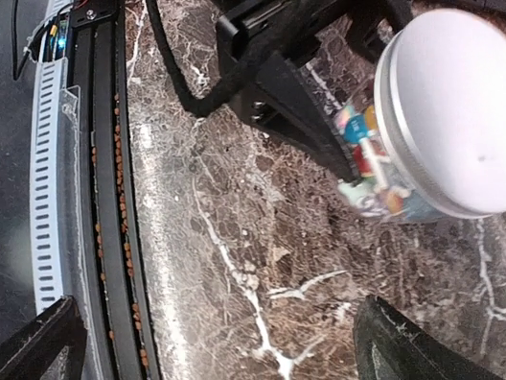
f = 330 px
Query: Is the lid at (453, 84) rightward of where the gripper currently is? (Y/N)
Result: Y
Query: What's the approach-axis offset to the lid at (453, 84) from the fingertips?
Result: 0.041m
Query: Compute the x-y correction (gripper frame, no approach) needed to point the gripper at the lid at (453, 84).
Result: 0.090m right / 0.066m up
